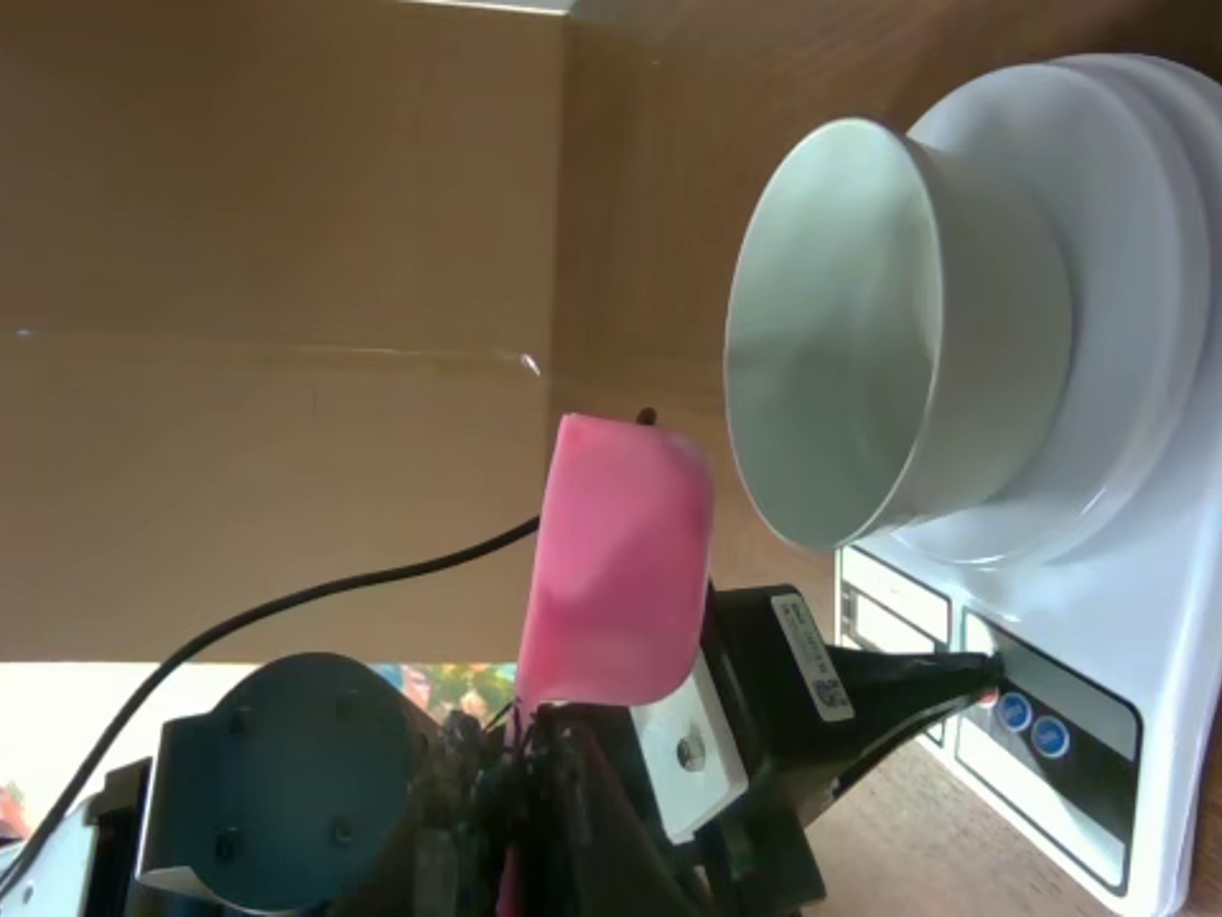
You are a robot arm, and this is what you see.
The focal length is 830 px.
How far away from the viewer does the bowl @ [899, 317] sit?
26.5 centimetres.
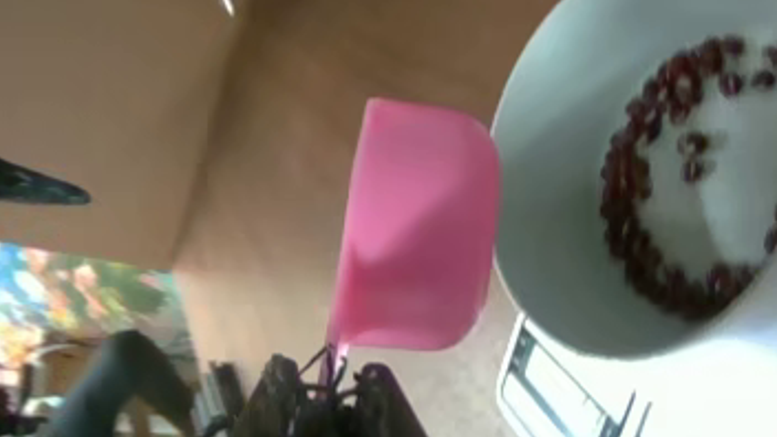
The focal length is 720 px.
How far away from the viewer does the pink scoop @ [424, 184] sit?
10.5 centimetres.
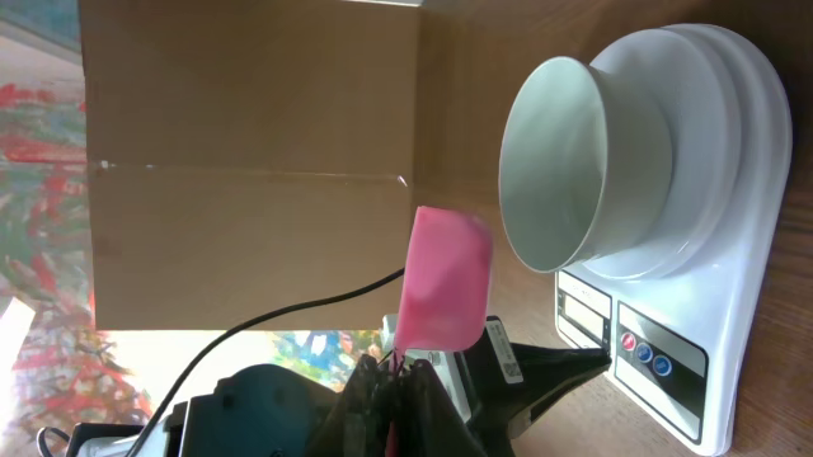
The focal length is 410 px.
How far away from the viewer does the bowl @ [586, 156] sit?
26.6 centimetres.
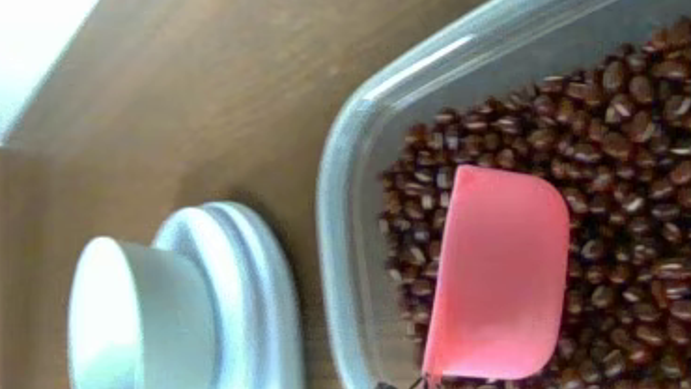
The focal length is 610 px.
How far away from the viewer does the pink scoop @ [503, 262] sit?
10.5 centimetres.
